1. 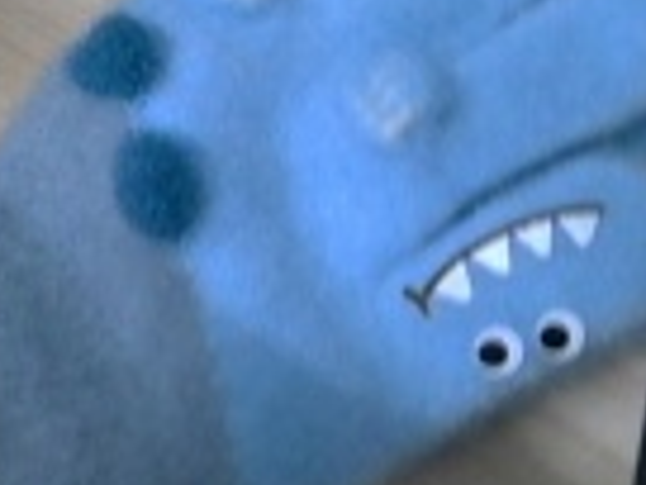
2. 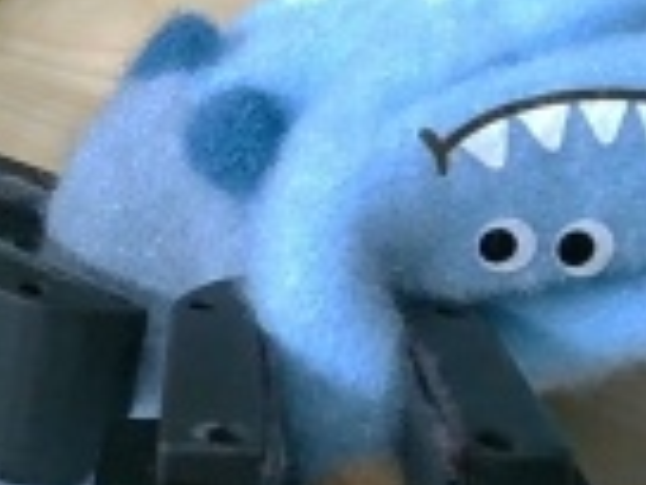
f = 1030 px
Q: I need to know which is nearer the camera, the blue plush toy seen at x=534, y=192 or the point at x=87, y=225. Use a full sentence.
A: In the depth comparison of the blue plush toy seen at x=534, y=192 and the point at x=87, y=225, the closer one is the blue plush toy seen at x=534, y=192.
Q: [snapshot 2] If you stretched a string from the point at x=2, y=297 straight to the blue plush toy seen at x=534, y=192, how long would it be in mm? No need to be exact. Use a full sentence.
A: The vector from the point at x=2, y=297 to the blue plush toy seen at x=534, y=192 has a length of 52 mm.
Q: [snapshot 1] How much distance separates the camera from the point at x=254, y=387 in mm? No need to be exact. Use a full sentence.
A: The depth of the point at x=254, y=387 is 128 mm.
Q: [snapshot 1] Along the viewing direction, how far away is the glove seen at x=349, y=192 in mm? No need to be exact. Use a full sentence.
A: The camera's distance to the glove seen at x=349, y=192 comes out to 133 mm.
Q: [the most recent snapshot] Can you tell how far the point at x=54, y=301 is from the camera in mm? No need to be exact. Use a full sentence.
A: The distance from the camera to the point at x=54, y=301 is 101 mm.
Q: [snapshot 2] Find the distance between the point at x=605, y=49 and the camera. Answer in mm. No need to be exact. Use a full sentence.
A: The camera is separated from the point at x=605, y=49 by 90 mm.
